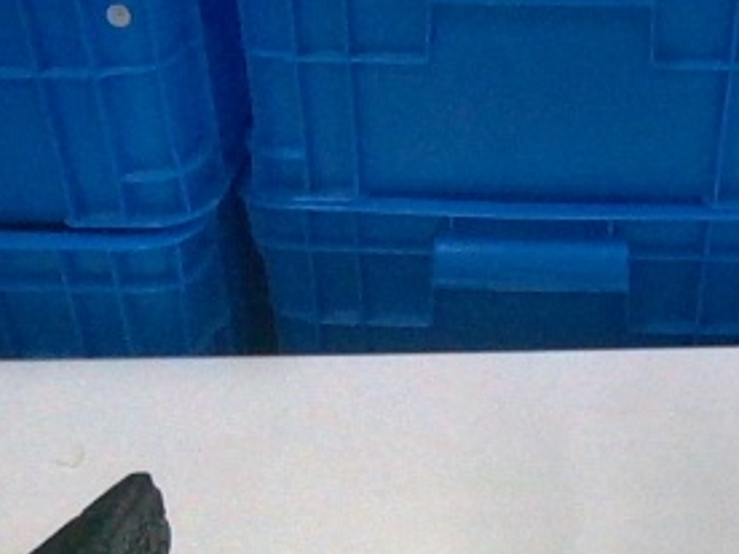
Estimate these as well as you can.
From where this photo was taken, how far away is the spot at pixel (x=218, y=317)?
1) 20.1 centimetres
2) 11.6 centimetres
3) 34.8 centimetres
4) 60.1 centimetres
4

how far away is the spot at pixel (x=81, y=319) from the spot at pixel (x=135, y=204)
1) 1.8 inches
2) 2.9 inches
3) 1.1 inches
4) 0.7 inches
2

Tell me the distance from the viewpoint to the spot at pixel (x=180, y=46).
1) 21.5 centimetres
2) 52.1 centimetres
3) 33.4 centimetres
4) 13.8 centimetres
2

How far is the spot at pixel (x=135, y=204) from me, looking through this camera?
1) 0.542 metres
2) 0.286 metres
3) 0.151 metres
1

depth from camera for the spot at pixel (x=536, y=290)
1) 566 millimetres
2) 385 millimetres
1

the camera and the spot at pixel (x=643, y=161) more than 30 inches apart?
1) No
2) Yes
1

